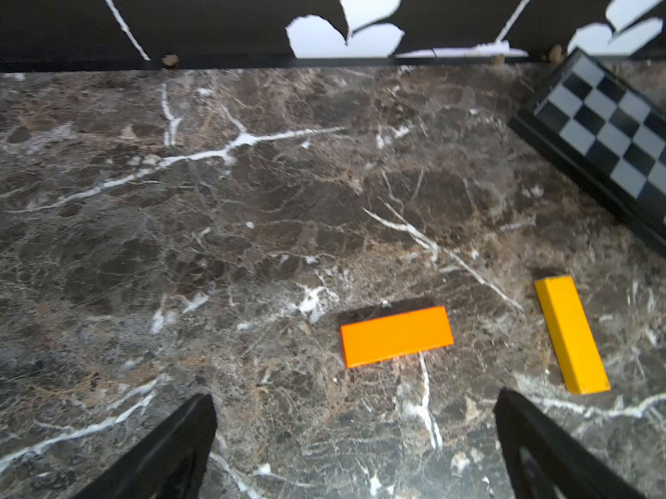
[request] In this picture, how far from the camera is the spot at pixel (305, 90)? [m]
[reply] 0.312 m
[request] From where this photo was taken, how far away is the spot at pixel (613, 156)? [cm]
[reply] 28.5 cm
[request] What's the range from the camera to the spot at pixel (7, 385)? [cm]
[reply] 21.4 cm
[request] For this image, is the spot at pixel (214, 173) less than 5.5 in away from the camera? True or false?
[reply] false
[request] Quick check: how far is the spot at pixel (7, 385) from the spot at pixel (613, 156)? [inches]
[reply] 21.7 in
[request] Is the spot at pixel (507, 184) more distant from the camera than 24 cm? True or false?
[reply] true
